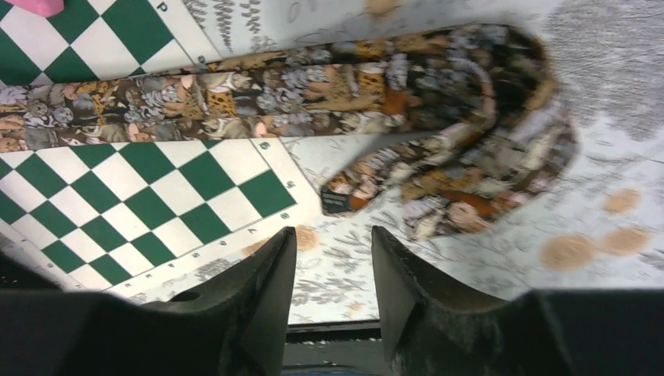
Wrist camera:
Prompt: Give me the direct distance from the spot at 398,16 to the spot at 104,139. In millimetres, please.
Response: Approx. 240 mm.

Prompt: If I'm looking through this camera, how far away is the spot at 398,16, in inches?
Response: Approx. 8.0 in.

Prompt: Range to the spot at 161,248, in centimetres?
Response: Approx. 33.7 cm.

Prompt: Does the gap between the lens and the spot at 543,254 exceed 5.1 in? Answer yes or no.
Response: Yes.

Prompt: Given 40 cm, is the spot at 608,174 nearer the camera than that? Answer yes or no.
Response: Yes.

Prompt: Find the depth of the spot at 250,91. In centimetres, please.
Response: Approx. 22.5 cm.

